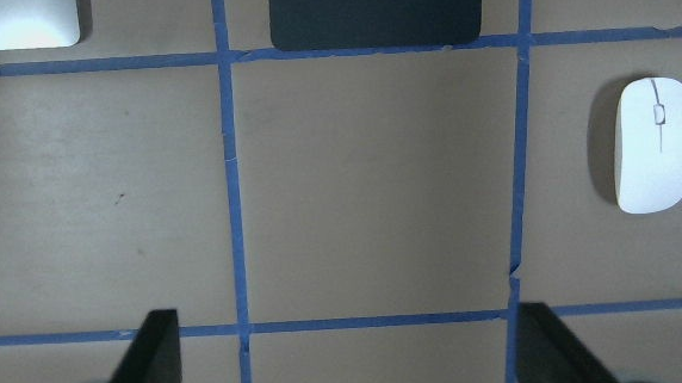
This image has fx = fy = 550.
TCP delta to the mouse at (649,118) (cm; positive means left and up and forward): -25.6, 2.7, 27.5
